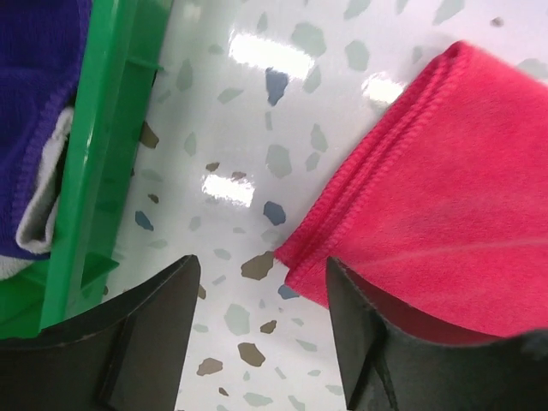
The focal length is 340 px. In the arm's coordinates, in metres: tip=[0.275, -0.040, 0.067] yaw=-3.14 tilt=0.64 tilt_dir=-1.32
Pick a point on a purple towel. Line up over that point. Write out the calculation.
Purple towel: pixel (43, 32)
Going straight down, the gripper lands at: (281, 228)
Error right in the picture ~ -0.118 m
Error up in the picture ~ 0.106 m
Picture right, in the arm's axes = (cos(yaw), sin(yaw)) = (cos(-3.14), sin(-3.14)) = (-1.000, -0.002)
Picture up, in the arm's axes = (-sin(yaw), cos(yaw)) = (0.002, -1.000)
Move = error right * picture right + error up * picture up = -0.118 * (-1.000, -0.002) + 0.106 * (0.002, -1.000) = (0.118, -0.106) m
New position = tip + move = (0.275, -0.040) + (0.118, -0.106) = (0.393, -0.146) m
Length of the move = sqrt(0.118**2 + (-0.106)**2) = 0.159 m
Lined up before moving (within 0.02 m)? 0.159 >= 0.02, so no
